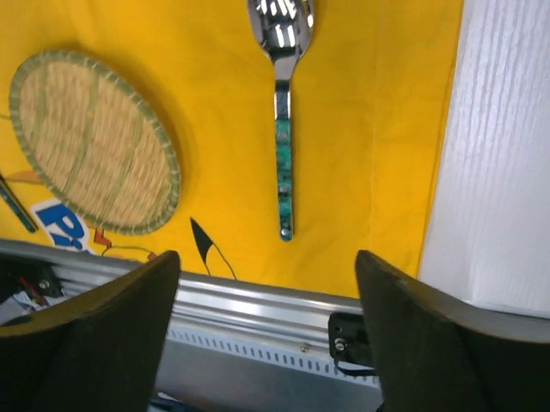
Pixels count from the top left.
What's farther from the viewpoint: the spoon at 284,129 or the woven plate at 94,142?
the woven plate
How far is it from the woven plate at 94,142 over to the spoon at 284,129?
19.9 centimetres
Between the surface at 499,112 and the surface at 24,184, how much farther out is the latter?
19.3 centimetres
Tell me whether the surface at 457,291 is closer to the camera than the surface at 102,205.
yes
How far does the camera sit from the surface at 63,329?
6.7 centimetres
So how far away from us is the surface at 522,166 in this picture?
21.9 centimetres
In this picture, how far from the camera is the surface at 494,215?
24.2 centimetres
